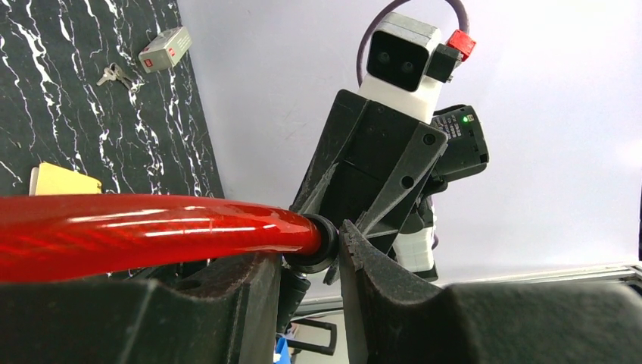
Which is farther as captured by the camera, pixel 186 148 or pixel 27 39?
pixel 186 148

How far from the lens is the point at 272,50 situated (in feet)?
2.48

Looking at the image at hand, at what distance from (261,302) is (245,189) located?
0.78 m

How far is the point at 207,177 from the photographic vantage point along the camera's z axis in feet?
2.44

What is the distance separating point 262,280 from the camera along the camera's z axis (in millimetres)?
82

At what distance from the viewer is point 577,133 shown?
0.70 metres

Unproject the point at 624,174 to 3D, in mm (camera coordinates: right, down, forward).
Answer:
(682, -23, 711)

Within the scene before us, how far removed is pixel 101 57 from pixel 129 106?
0.254ft

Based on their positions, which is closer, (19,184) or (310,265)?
(310,265)

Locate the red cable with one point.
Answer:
(144, 231)

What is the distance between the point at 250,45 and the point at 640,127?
33.99 inches

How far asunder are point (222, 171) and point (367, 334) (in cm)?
80.8

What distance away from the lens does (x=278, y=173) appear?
0.82 metres

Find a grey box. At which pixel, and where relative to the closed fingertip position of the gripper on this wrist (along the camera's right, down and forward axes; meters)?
(165,49), offset (-0.253, -0.249, 0.404)

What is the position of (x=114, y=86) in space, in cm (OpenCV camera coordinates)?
(-30.5, -15.1, 49.3)

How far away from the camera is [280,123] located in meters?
0.79

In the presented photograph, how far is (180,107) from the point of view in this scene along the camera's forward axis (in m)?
0.67

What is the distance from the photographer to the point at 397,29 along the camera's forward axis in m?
0.22
